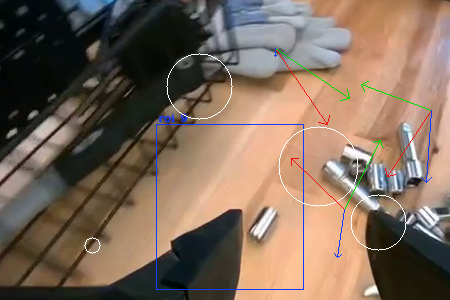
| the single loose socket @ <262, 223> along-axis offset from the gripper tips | 13.8 centimeters |
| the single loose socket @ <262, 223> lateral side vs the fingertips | left |
